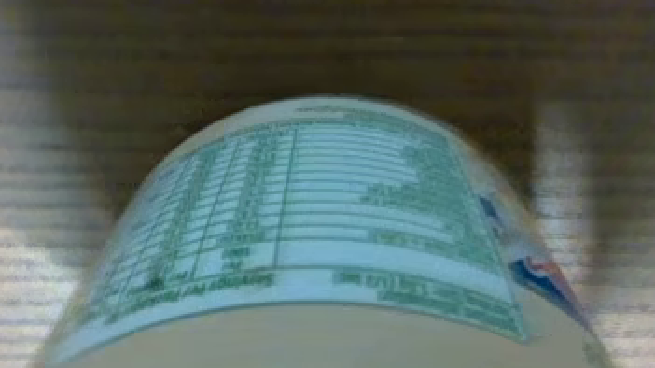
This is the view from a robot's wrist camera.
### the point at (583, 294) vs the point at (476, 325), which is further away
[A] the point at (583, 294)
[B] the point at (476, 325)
[A]

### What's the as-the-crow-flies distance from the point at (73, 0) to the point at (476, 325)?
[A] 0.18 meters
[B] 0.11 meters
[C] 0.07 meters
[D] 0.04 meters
[C]

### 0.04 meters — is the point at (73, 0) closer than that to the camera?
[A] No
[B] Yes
[A]

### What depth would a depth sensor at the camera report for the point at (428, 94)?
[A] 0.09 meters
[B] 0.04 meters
[A]

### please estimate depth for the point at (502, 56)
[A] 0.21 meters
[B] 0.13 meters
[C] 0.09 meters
[C]

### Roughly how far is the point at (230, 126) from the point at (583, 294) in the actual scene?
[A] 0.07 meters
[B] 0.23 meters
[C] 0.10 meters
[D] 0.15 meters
[A]

